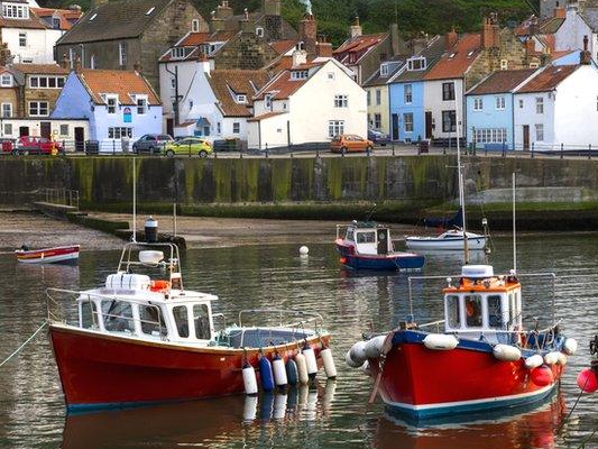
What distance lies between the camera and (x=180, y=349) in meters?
32.0

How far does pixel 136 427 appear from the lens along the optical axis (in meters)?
31.2

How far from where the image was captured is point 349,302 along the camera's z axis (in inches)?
1968

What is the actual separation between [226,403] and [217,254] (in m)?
33.6

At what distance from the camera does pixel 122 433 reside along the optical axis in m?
30.6

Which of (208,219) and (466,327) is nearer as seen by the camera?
(466,327)

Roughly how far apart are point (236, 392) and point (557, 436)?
7664 mm

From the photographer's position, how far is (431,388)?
30.3 metres

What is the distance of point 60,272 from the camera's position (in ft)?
196

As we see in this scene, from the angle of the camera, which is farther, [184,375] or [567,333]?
[567,333]

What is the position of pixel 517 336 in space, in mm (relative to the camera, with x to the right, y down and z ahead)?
(4662, 2379, 32044)

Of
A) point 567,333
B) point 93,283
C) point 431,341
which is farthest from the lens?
point 93,283

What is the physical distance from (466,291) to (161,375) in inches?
267

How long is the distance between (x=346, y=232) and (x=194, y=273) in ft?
37.5

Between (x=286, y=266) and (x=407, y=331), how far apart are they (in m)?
31.7

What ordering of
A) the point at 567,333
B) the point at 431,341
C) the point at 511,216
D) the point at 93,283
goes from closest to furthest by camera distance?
the point at 431,341, the point at 567,333, the point at 93,283, the point at 511,216

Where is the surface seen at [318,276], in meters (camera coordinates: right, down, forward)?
(0.73, 1.99, 57.60)

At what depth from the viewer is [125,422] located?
31.5m

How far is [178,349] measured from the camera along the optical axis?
3199 cm

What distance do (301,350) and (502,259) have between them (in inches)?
1092

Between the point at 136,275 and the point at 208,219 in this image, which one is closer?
the point at 136,275

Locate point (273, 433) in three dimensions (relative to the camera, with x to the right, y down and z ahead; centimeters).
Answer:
(-52, 422, 3046)

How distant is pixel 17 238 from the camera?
233 feet
